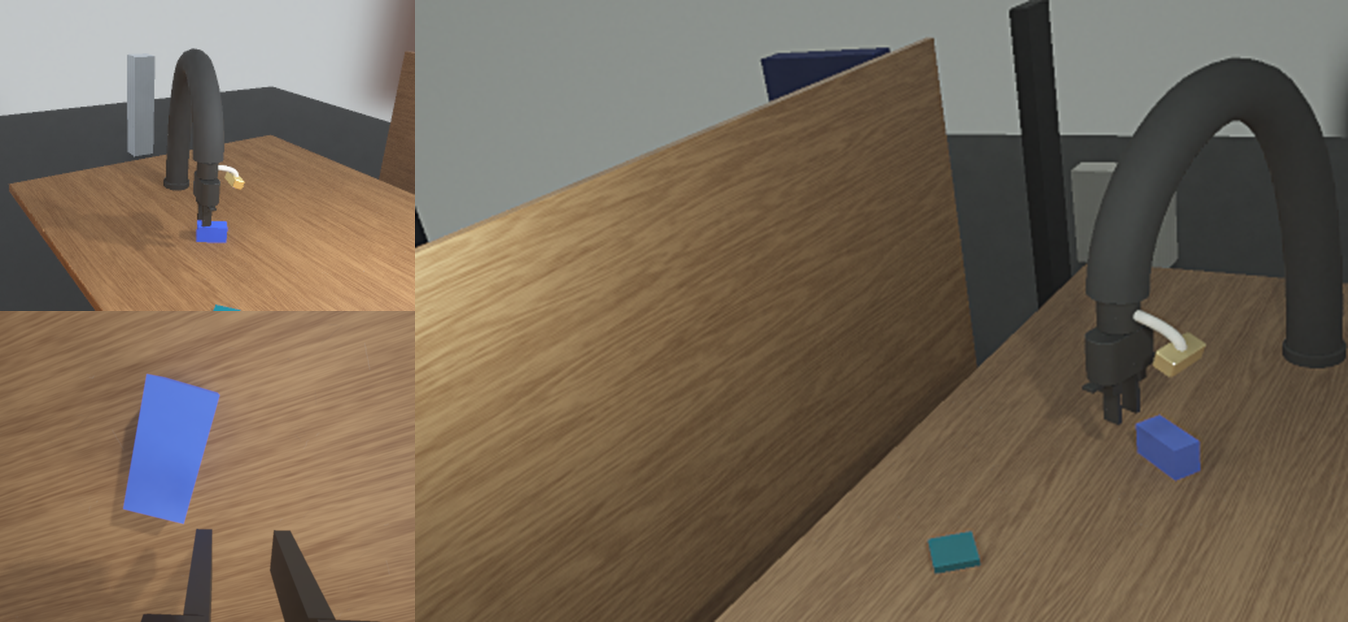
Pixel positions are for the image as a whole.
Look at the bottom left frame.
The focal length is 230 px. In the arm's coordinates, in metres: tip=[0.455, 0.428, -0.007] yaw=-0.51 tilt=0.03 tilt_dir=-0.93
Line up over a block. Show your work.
Block: at (169, 447)
Going straight down, the gripper lands at: (230, 486)
Gap right in the image ~ -0.039 m
Gap up in the image ~ 0.045 m
Image right, in the arm's axes = (cos(yaw), sin(yaw)) = (cos(-0.51), sin(-0.51)) = (0.873, -0.488)
Image up, in the arm's axes = (-sin(yaw), cos(yaw)) = (0.488, 0.873)
Move = gap right * image right + gap up * image up = -0.039 * (0.873, -0.488) + 0.045 * (0.488, 0.873) = (-0.012, 0.058) m
New position = tip + move = (0.455, 0.428) + (-0.012, 0.058) = (0.443, 0.486) m
Length of the move = sqrt((-0.012)**2 + 0.058**2) = 0.059 m
Already lined up (within 0.02 m)? 0.059 >= 0.02, so no
